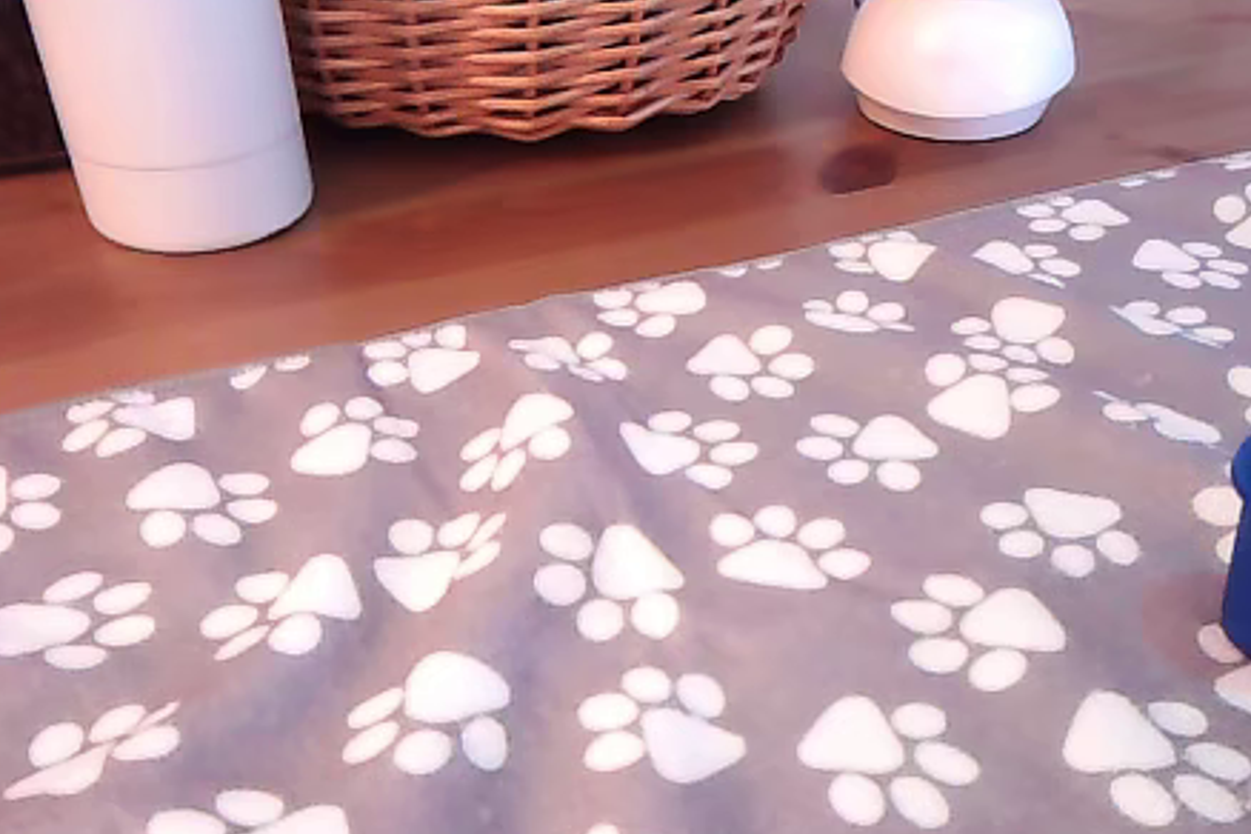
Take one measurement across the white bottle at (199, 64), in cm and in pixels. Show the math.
Physical span ≈ 6.8 cm
Edge pixels: (51, 92), (287, 49)
Span in the image = √((287 - 51)² + (92 - 49)²) = 240 px
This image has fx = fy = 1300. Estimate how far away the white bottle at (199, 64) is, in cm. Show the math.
Depth = focal length · physical span / span in the image = 1300 · 6.8 / 240 = 36.8 cm
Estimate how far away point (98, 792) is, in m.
0.23
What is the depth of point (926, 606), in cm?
27.1
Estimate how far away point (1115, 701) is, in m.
0.25
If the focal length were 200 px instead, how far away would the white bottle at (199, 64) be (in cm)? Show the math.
Depth = focal length · physical span / span in the image = 200 · 6.8 / 240 = 5.7 cm
